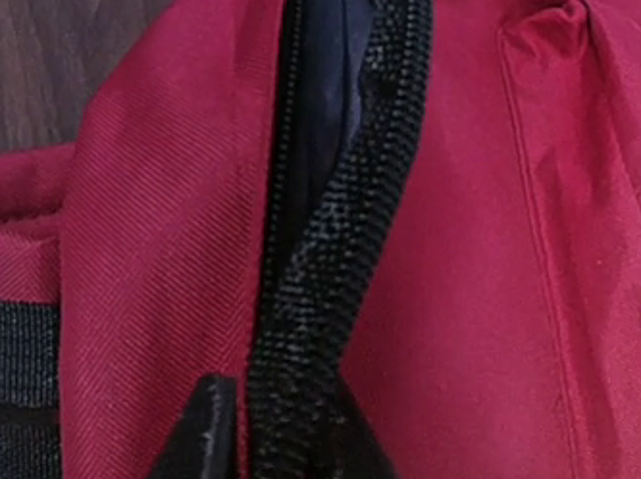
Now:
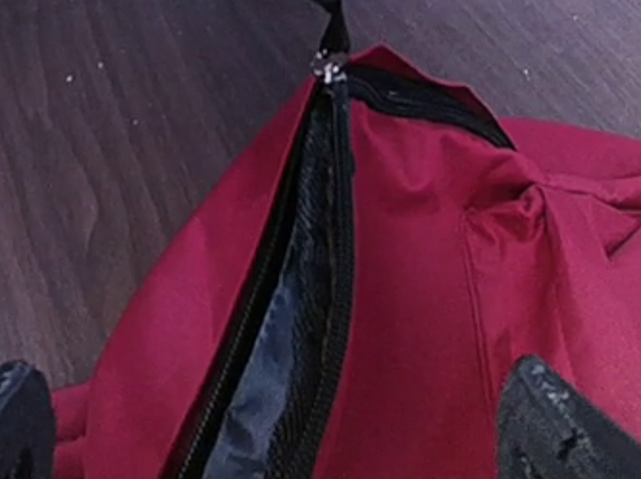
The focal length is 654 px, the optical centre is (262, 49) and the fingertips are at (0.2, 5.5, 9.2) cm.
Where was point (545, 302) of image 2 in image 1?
[595, 118]
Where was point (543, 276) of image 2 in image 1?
[591, 92]
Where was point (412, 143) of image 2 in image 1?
out of view
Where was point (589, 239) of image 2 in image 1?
out of view
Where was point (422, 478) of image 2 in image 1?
[475, 291]
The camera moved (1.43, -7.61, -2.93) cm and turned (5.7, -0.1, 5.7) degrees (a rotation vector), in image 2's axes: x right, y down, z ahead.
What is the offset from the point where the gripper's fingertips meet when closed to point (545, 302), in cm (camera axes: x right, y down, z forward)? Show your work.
Same point in image 1: (595, 118)
Lens distortion: too large to triangulate
Depth ≈ 25.7 cm
Right of the camera ≈ 12.6 cm
Down from the camera ≈ 11.3 cm
Offset = (right, down, depth) - fingertips = (12.6, 11.3, 25.7) - (0.2, 5.5, 9.2) = (12.4, 5.8, 16.5) cm
Between the fingers? no
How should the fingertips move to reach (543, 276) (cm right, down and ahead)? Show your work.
Same point in image 1: (591, 92)
Lens distortion: too large to triangulate
Depth ≈ 26.6 cm
Right of the camera ≈ 12.8 cm
Down from the camera ≈ 10.3 cm
Offset = (right, down, depth) - fingertips = (12.8, 10.3, 26.6) - (0.2, 5.5, 9.2) = (12.6, 4.8, 17.4) cm
Between the fingers? no
